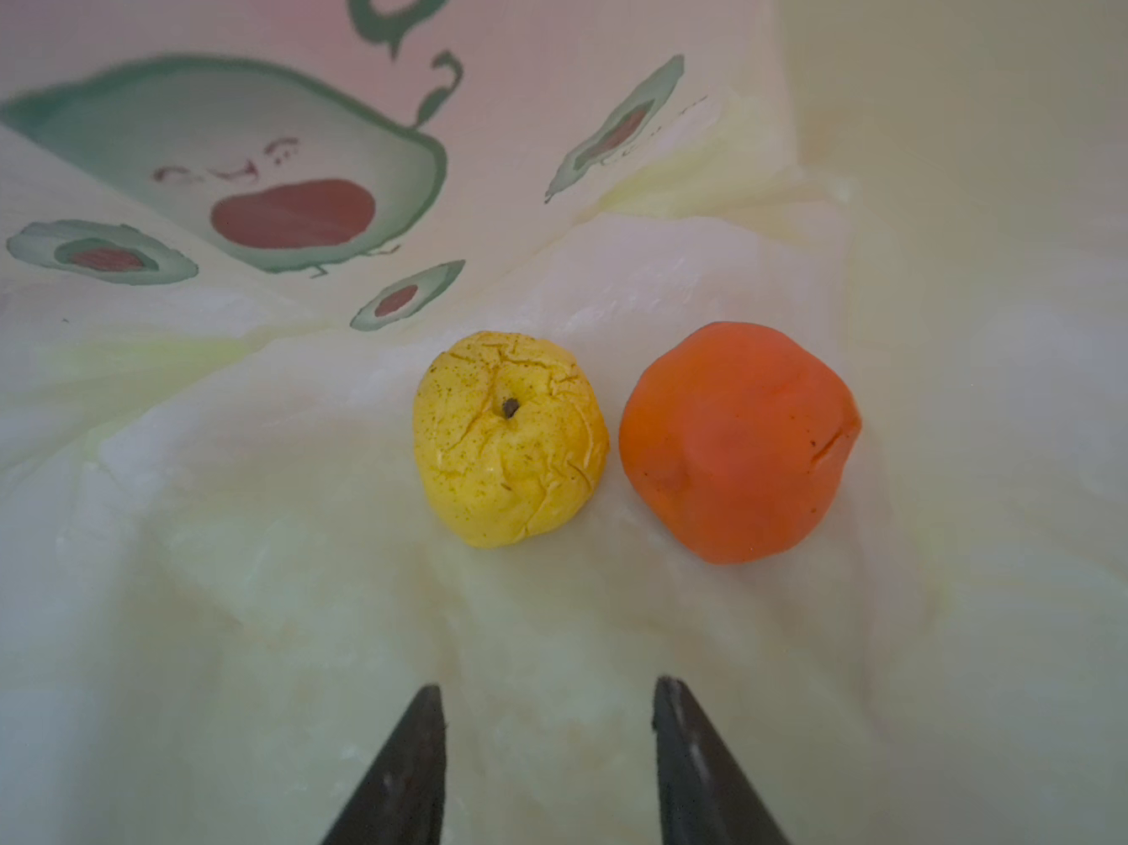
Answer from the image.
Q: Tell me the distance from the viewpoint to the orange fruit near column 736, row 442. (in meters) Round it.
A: 0.17 meters
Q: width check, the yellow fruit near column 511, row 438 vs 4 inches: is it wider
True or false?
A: False
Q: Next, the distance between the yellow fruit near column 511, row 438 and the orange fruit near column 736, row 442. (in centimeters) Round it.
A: 7 centimeters
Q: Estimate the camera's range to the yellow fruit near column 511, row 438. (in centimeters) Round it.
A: 18 centimeters
